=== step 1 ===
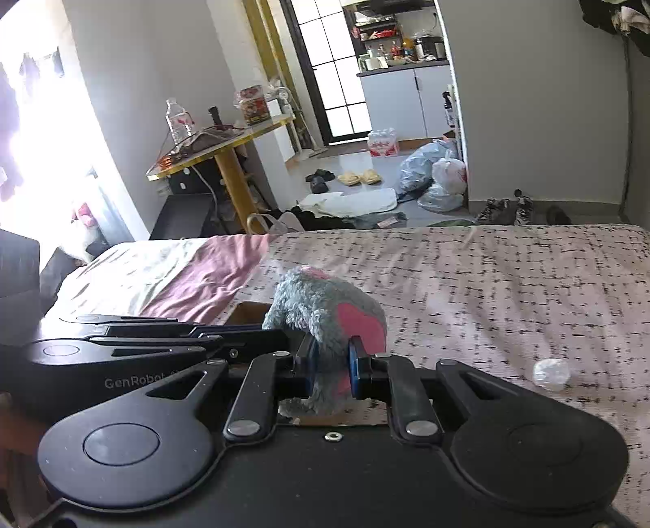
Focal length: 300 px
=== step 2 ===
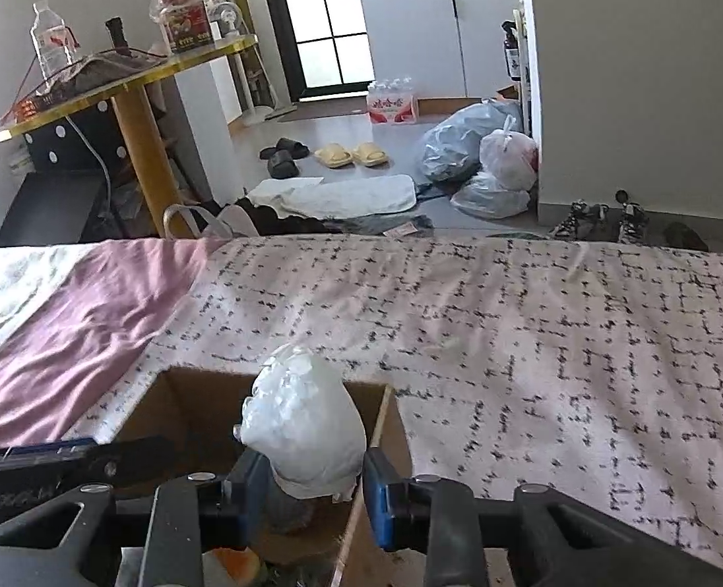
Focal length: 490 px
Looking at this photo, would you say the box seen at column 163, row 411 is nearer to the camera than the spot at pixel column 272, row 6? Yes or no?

Yes

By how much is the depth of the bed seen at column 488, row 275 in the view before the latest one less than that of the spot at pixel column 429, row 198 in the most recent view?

49.5 inches

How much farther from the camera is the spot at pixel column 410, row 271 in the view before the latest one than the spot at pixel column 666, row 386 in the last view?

6.9 inches

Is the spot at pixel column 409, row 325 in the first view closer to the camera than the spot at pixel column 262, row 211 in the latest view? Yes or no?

Yes

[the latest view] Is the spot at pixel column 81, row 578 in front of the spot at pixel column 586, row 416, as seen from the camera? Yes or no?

Yes

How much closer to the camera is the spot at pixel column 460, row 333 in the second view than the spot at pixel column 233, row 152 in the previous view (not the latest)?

22.3 inches

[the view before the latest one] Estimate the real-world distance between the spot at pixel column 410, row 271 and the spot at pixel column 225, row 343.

16.7 inches

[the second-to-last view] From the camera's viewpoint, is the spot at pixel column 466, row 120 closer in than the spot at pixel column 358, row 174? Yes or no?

Yes

